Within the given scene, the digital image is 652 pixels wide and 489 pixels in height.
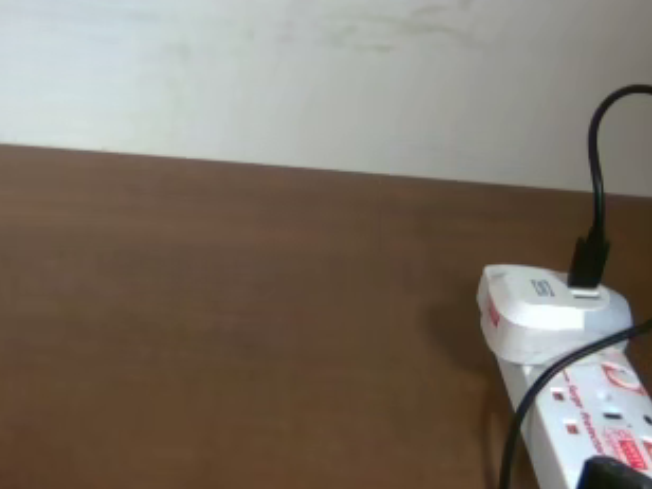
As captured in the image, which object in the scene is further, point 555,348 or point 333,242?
point 333,242

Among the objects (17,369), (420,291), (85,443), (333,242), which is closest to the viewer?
(85,443)

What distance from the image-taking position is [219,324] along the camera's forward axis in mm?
411

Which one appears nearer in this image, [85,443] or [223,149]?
[85,443]

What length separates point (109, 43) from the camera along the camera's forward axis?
0.571m

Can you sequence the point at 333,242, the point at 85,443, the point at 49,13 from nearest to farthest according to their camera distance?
the point at 85,443 → the point at 333,242 → the point at 49,13

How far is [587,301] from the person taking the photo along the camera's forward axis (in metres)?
0.370

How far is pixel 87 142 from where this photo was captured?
613 millimetres

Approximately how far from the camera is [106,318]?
1.322ft

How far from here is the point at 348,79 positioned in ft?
1.958

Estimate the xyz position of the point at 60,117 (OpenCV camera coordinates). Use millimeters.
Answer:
(-242, -116, 601)

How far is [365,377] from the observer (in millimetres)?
385

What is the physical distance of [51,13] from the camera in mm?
556

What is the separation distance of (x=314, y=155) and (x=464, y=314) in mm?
238

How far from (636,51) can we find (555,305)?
33.0 cm

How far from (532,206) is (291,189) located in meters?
0.208

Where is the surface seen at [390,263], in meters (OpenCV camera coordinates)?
(0.044, 0.013, 0.500)

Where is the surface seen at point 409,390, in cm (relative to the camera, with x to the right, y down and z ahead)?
(4.4, 7.9, 38.2)

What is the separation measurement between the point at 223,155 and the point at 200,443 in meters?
0.349

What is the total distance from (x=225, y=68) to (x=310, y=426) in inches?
13.80

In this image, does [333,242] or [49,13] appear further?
[49,13]

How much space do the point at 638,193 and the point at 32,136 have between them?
1.836 feet

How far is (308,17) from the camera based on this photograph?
1.871 feet
